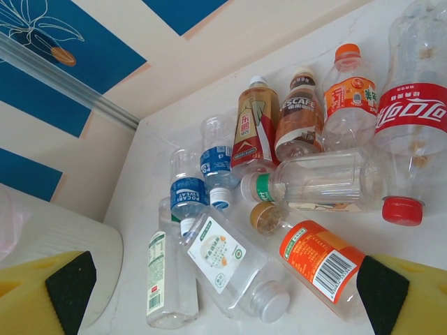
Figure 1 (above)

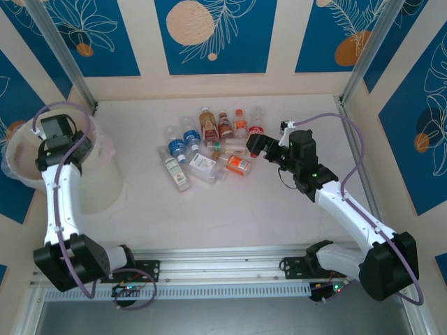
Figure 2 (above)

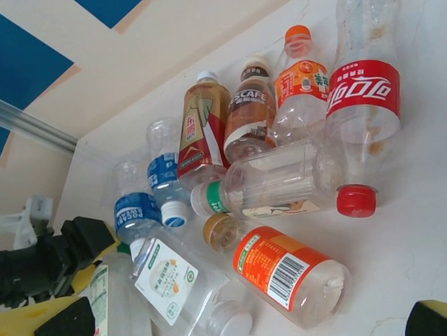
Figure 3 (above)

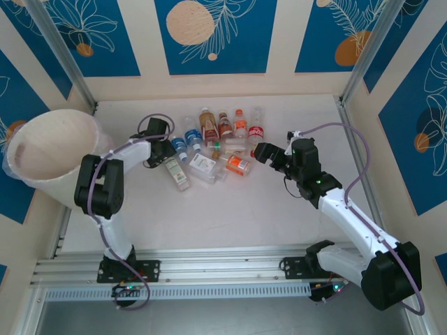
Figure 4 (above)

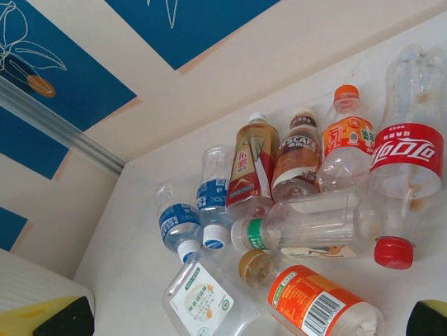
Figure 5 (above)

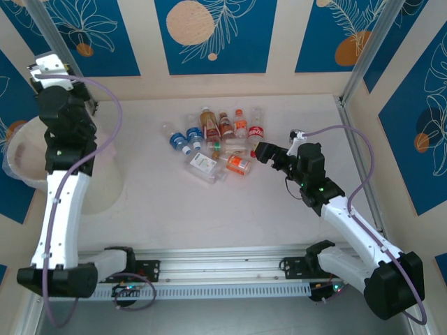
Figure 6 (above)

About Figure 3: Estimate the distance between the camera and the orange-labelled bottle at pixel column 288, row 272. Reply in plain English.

The depth of the orange-labelled bottle at pixel column 288, row 272 is 9.5 in.

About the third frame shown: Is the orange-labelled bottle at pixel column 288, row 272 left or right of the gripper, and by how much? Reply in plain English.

To line the gripper up with the orange-labelled bottle at pixel column 288, row 272, it needs to move 1.2 in to the right.

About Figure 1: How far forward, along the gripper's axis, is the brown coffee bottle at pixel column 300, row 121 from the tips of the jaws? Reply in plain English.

Measured along the approach axis, the fingertips are short of the brown coffee bottle at pixel column 300, row 121 by 10.0 in.

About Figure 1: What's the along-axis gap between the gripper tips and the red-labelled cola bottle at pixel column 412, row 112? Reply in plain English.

Ignoring sideways offset, the red-labelled cola bottle at pixel column 412, row 112 is ahead of the fingertips along the gripper's axis by 6.8 in.

